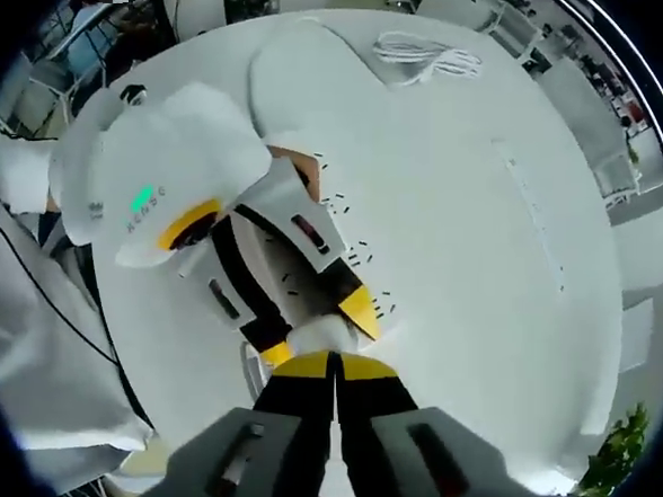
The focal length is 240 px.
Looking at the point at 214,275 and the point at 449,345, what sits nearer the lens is the point at 214,275.
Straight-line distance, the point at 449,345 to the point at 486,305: 67 mm.
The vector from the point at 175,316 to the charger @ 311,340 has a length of 145 mm.
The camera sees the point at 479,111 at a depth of 296 mm.
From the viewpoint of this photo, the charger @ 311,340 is 130 mm away.
